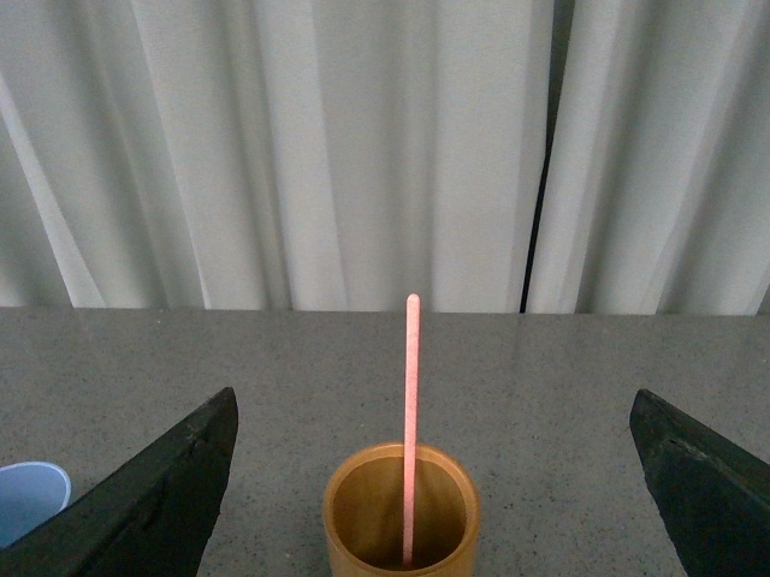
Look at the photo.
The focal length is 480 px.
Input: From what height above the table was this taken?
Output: 0.344 metres.
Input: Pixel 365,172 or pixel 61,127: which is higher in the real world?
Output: Pixel 61,127.
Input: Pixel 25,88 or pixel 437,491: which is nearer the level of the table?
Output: Pixel 437,491.
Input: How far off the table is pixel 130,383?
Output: 0.000 metres.
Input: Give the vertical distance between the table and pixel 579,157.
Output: 0.213 metres.
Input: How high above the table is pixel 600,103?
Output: 0.272 metres.
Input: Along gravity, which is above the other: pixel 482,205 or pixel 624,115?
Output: Pixel 624,115.
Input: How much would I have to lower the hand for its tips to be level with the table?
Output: 0.275 metres.
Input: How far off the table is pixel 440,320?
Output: 0.000 metres.
